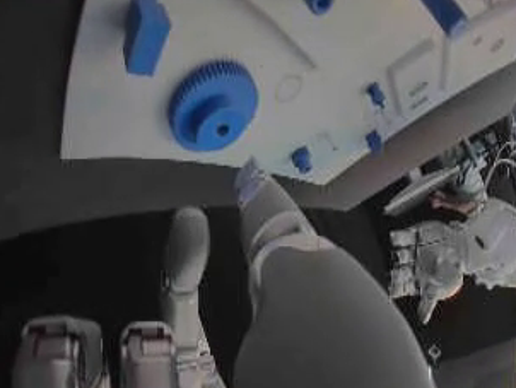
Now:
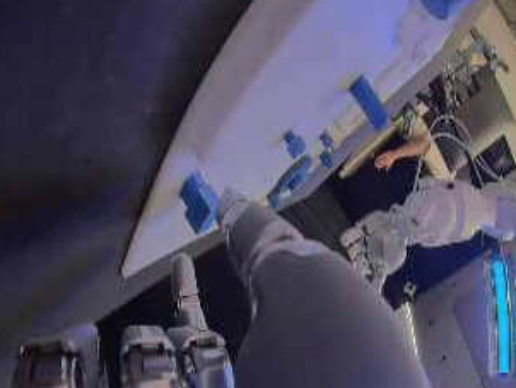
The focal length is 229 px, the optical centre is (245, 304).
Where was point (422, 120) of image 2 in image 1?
[479, 175]
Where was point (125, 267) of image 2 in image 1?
[65, 143]
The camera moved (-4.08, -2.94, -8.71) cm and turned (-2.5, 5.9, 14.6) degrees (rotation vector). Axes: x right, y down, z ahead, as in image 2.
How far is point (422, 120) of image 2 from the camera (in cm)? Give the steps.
Match in image 1: (479, 175)
Lens distortion: too large to triangulate
Estimated depth ≈ 102.1 cm
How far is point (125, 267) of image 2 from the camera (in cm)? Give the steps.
Match in image 1: (65, 143)
Lens distortion: too large to triangulate
Estimated depth ≈ 17.2 cm
